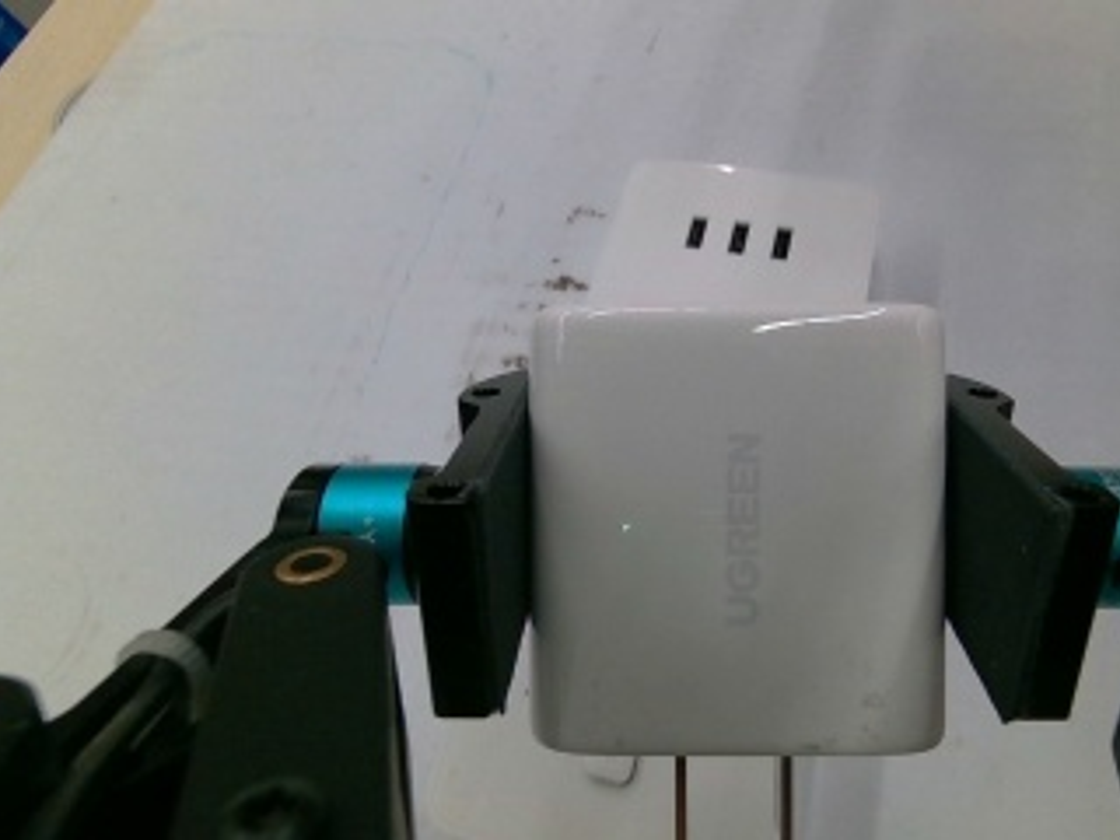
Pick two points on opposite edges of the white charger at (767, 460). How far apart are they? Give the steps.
Physical span ~ 5.0 cm
Edges: (537, 460), (943, 460)
Apparent span = 943 - 537 = 406 px
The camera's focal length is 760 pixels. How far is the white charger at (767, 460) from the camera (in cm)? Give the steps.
Depth = focal length * physical span / apparent span = 760 * 5.0 / 406 = 9.4 cm
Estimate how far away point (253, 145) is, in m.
0.331
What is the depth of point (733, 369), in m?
0.091
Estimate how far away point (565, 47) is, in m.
0.335
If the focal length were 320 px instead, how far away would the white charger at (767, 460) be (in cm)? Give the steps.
Depth = focal length * physical span / apparent span = 320 * 5.0 / 406 = 3.9 cm
